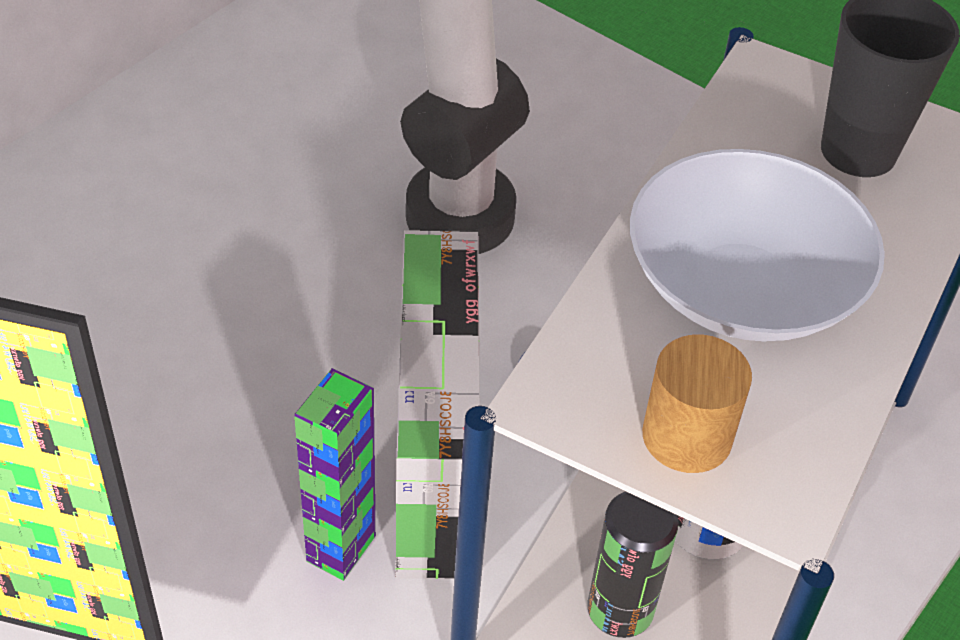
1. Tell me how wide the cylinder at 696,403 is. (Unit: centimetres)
I'd put it at 5.2 cm.
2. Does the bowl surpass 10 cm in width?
Yep
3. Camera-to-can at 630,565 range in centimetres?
Around 105.1 cm.
